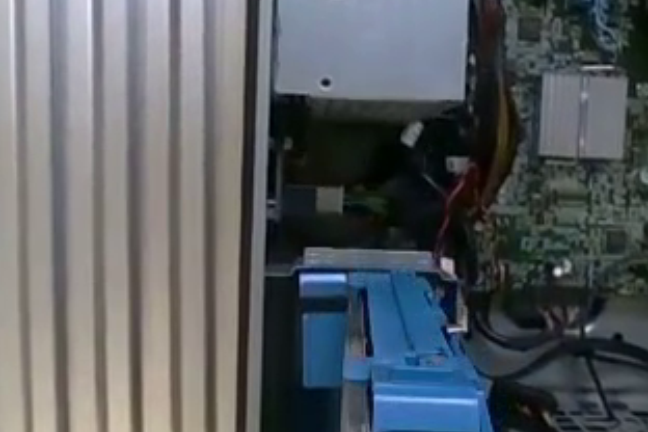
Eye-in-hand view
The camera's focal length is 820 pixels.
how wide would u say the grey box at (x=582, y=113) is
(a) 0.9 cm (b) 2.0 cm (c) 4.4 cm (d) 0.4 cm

c

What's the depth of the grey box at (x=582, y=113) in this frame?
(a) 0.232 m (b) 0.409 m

b

